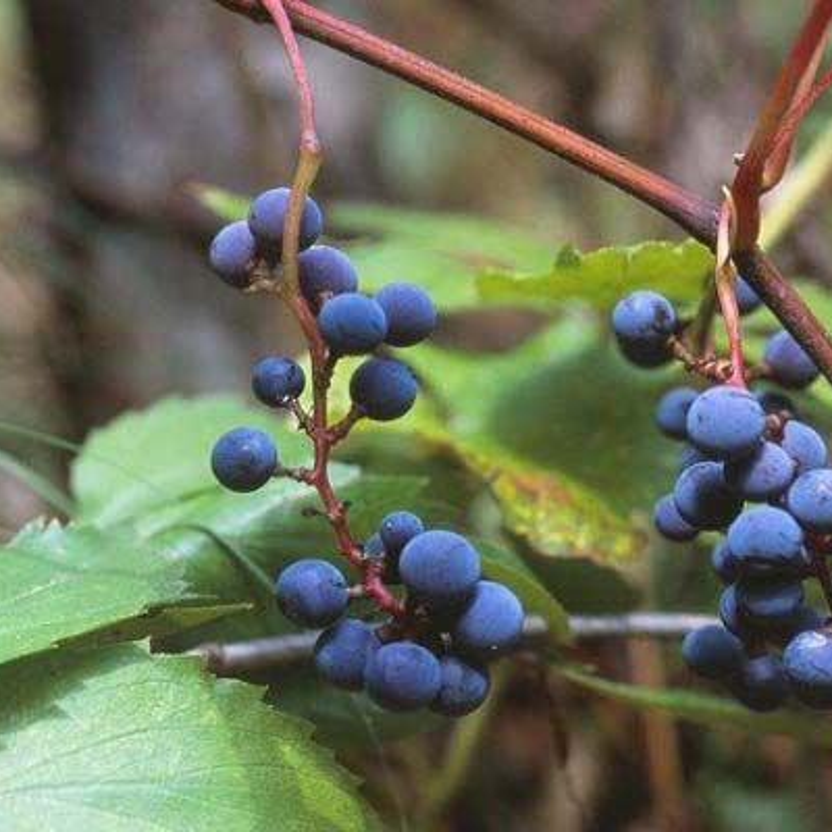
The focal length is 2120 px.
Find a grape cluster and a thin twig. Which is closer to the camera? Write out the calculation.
Grape cluster: at (400, 546), depth ≈ 22.3 cm
Thin twig: at (533, 633), depth ≈ 27.7 cm
Comparison: 22.3 < 27.7
Closer to the camera: grape cluster
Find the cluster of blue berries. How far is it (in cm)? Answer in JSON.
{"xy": [774, 523], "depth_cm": 21.1}
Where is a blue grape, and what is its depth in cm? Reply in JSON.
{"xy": [724, 423], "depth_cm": 21.0}
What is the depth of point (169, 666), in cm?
22.5
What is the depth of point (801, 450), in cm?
21.8
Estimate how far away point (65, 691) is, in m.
0.223
